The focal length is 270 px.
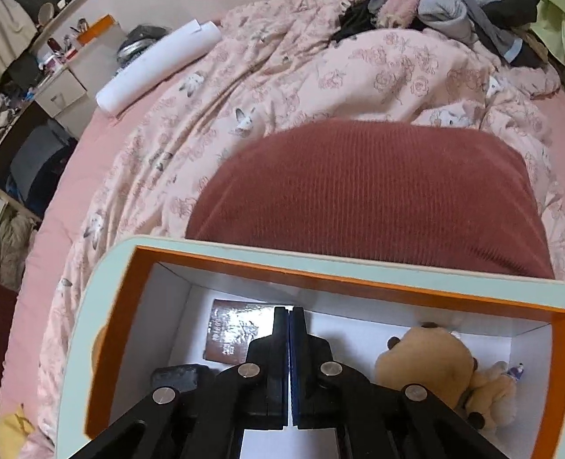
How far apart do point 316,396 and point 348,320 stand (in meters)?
0.088

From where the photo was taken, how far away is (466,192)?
163 millimetres

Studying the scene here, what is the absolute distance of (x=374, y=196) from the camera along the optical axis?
0.574 feet

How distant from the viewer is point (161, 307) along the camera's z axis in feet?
0.486

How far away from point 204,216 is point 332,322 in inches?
5.15

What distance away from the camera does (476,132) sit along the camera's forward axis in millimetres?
208

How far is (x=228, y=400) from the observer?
0.200 feet

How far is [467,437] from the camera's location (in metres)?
0.039

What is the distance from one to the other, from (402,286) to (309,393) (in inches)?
2.46

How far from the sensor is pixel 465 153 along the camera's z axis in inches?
7.15

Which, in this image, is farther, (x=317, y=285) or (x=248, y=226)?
(x=248, y=226)

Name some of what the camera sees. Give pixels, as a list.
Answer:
- bed [207, 97]

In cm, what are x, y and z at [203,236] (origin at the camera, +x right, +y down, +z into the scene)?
(-6.2, 0.5, 20.7)

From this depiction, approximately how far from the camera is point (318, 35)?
37.5 centimetres

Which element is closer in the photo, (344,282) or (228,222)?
(344,282)

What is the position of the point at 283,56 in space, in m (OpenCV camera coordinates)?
(0.001, -0.293, 0.390)

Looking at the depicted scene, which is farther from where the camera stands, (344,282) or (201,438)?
(344,282)

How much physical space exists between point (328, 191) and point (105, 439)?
0.181 m
